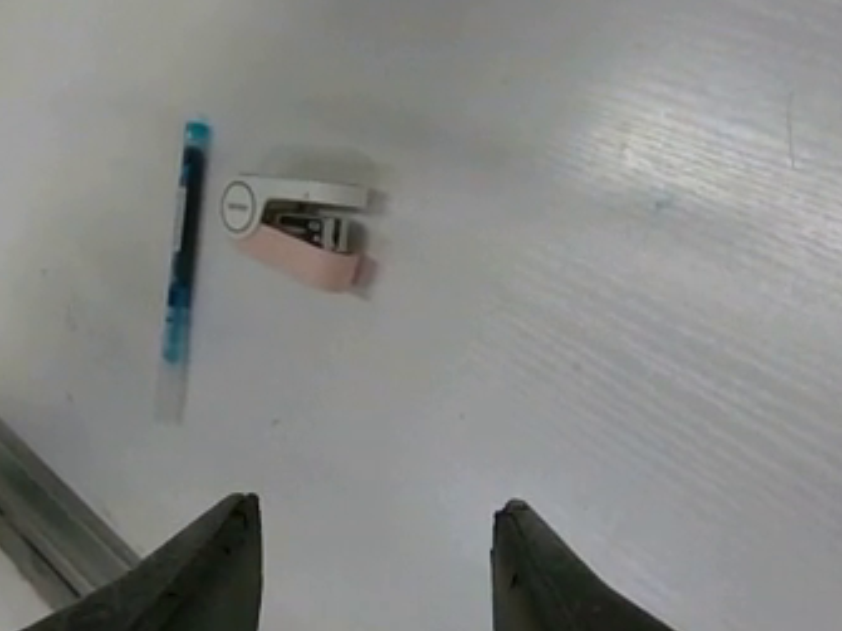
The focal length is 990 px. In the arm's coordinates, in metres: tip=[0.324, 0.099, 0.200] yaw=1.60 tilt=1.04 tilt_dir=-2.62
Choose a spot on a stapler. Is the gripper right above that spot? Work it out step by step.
Stapler: pixel (302, 224)
Spot straight below the gripper: (787, 453)
Offset right in the picture: about -0.184 m
Offset up in the picture: about 0.083 m
Picture right, in the arm's axes = (cos(yaw), sin(yaw)) = (cos(1.60), sin(1.60)) = (-0.029, 1.000)
Picture up, in the arm's axes = (-sin(yaw), cos(yaw)) = (-1.000, -0.029)
Move = offset right * picture right + offset up * picture up = -0.184 * (-0.029, 1.000) + 0.083 * (-1.000, -0.029) = (-0.078, -0.186) m
Target = tip + move = (0.324, 0.099) + (-0.078, -0.186) = (0.246, -0.087) m
Distance to move = sqrt((-0.078)^2 + (-0.186)^2) = 0.202 m
Lined up (within 0.02 m)? 0.202 >= 0.02, so no
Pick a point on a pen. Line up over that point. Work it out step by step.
Pen: pixel (184, 260)
Spot straight below the gripper: (787, 453)
Offset right in the picture: about -0.277 m
Offset up in the picture: about 0.078 m
Picture right, in the arm's axes = (cos(yaw), sin(yaw)) = (cos(1.60), sin(1.60)) = (-0.029, 1.000)
Picture up, in the arm's axes = (-sin(yaw), cos(yaw)) = (-1.000, -0.029)
Move = offset right * picture right + offset up * picture up = -0.277 * (-0.029, 1.000) + 0.078 * (-1.000, -0.029) = (-0.070, -0.279) m
Target = tip + move = (0.324, 0.099) + (-0.070, -0.279) = (0.254, -0.180) m
Distance to move = sqrt((-0.070)^2 + (-0.279)^2) = 0.288 m
Lined up to begin with (within 0.02 m)? 0.288 >= 0.02, so no
